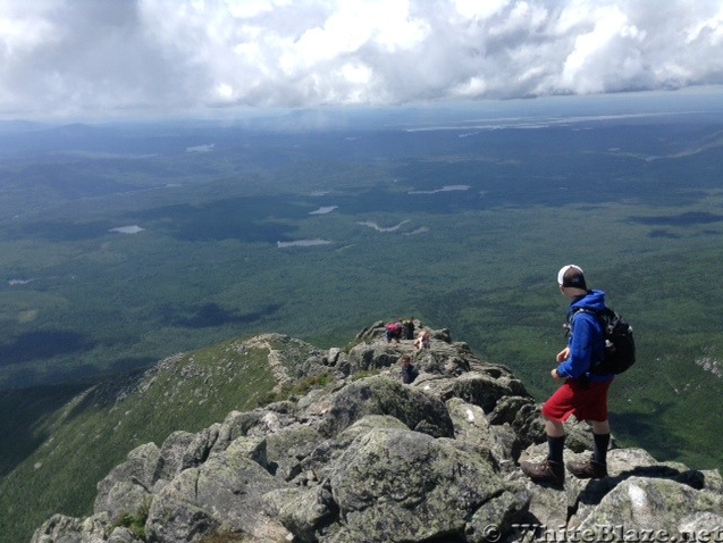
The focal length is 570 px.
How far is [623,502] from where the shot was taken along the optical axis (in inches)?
532

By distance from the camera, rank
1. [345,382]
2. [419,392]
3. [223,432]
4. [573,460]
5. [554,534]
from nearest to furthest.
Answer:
1. [554,534]
2. [573,460]
3. [419,392]
4. [223,432]
5. [345,382]

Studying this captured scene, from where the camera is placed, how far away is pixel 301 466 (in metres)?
22.7

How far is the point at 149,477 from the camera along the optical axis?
37318 millimetres

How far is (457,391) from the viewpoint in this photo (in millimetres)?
30546

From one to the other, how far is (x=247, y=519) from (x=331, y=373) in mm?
37365

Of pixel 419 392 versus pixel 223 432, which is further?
pixel 223 432

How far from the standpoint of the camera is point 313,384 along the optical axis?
175ft

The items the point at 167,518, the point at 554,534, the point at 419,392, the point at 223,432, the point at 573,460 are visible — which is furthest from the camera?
the point at 223,432

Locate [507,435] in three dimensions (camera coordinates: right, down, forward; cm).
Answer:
(598, 672, 2342)

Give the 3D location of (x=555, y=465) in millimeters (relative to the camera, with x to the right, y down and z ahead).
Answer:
(5322, 5320, 15719)

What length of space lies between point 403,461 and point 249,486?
25.6 ft

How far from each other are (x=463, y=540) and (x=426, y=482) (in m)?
1.63

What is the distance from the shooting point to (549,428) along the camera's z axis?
15.6 metres

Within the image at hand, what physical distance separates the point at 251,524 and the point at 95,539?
1042cm

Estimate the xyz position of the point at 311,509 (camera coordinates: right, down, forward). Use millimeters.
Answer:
(-1404, 6703, 16117)

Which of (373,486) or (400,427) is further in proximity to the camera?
(400,427)

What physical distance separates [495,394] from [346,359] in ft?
89.8

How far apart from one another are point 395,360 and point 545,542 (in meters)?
35.1

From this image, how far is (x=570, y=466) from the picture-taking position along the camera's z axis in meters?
15.9

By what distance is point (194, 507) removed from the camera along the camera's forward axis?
19.6m

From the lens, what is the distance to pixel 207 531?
19.0 m

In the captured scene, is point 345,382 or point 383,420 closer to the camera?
point 383,420
